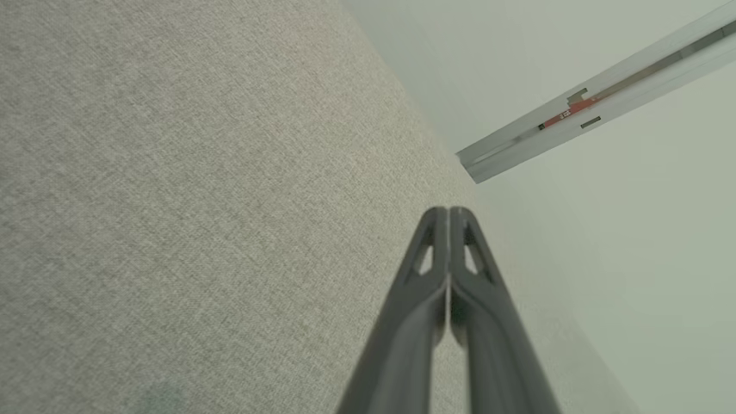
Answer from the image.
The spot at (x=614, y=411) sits 509 mm from the camera.
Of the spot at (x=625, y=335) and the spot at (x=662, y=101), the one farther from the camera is the spot at (x=625, y=335).
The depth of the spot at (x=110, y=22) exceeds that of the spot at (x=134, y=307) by 41 mm.
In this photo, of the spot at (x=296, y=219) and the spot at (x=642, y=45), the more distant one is the spot at (x=642, y=45).
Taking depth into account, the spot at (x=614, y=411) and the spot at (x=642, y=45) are 541 mm apart.
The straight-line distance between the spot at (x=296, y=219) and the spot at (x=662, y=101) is 662 mm.
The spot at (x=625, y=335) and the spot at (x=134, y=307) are 1038 mm apart.
